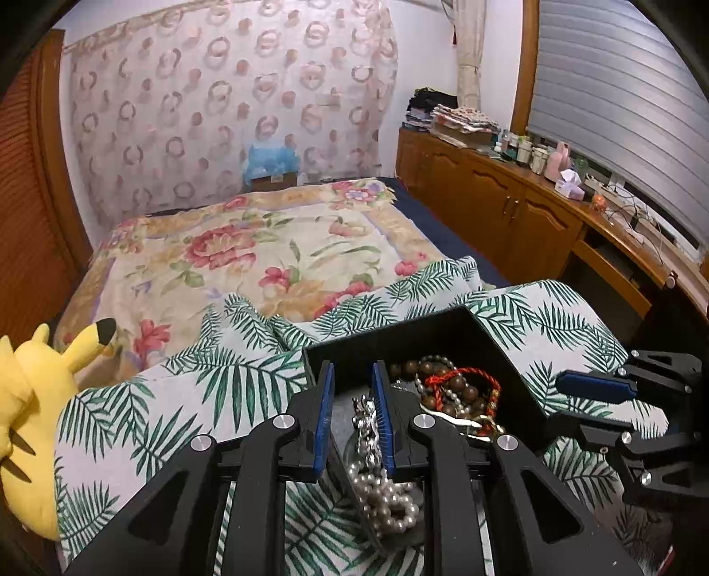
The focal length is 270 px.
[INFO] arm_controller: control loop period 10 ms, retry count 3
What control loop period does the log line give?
10 ms
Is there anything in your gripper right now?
No, the gripper's jaws look open and empty.
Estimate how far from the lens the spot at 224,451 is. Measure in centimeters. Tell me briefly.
7.0 cm, roughly.
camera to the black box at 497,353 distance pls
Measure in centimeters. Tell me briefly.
About 17.3 cm from the camera.
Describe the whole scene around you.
I'm in a bedroom, facing a surface covered with a white cloth with green leaves, where an open black box holds bead strings and a chain. Behind it is a bed with a floral cover, with a patterned curtain on the far wall and a yellow plush toy to the left. On the right, a long wooden cabinet with assorted items on top runs under a window with closed blinds, and part of another robotic gripper is in view.
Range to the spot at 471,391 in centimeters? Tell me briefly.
Roughly 18.6 cm.
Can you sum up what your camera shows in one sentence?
My gripper is over a black box of beaded jewellery on a leaf-patterned cloth, with a flowery bed behind it.
